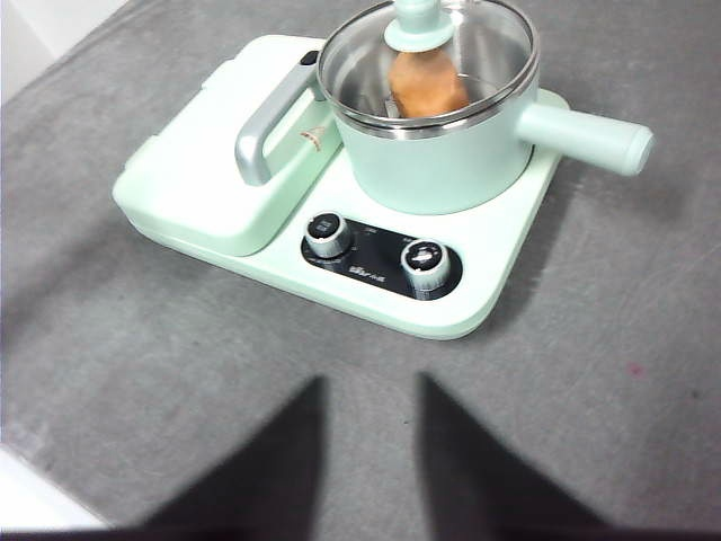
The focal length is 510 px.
1. Distance between the lid at pixel (x=428, y=51) and the surface at (x=379, y=67) please
I need it in inches. Digits only.
2.4
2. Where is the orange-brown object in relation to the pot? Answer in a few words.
Inside the pot
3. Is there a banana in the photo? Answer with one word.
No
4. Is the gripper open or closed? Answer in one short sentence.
The gripper is open.
